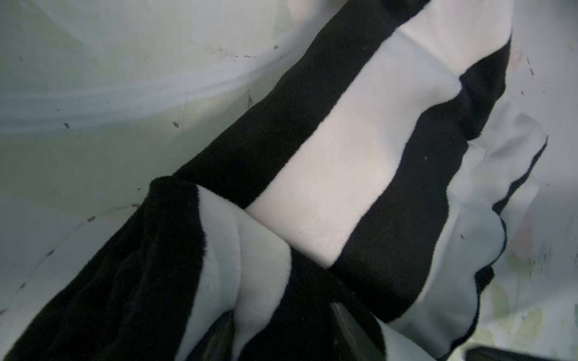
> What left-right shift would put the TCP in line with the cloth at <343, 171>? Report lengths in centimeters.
3.9 cm right
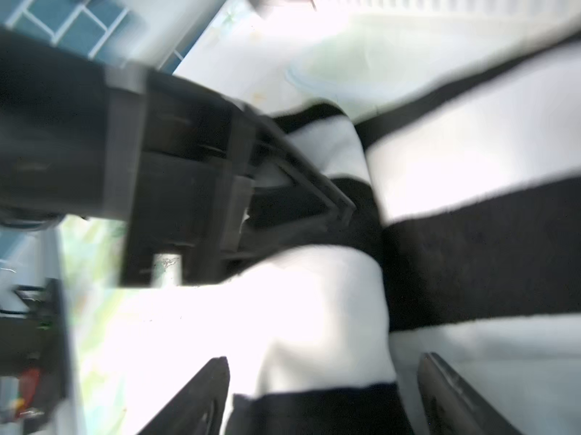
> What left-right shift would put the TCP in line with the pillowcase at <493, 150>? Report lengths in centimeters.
10.4 cm right
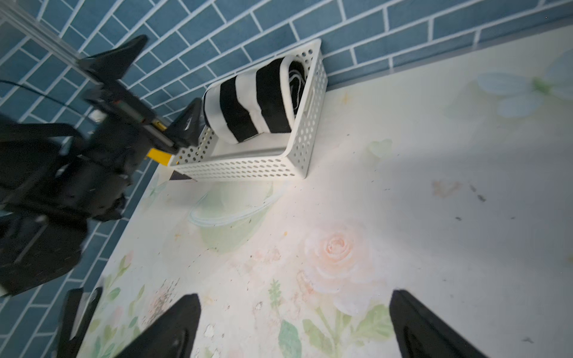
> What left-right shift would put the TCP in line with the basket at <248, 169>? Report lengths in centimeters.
7.9 cm left
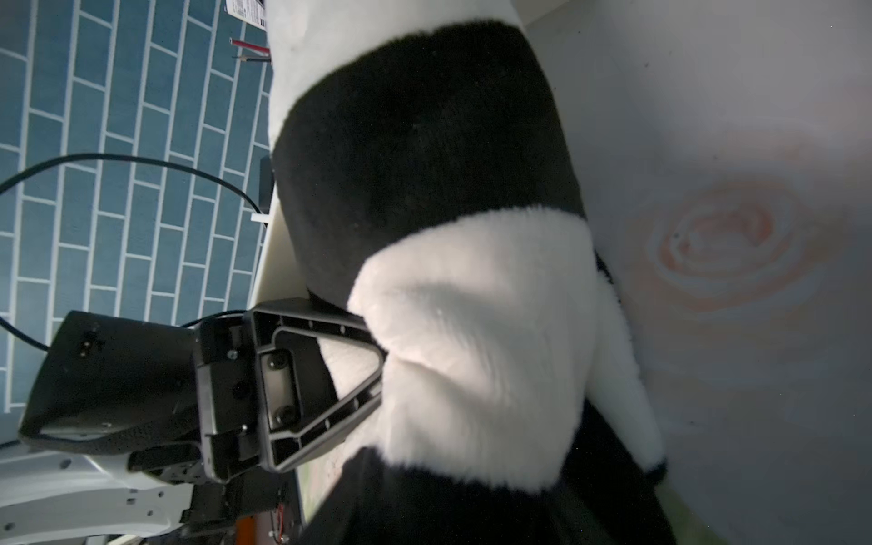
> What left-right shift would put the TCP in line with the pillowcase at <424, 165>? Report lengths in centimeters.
0.4 cm left
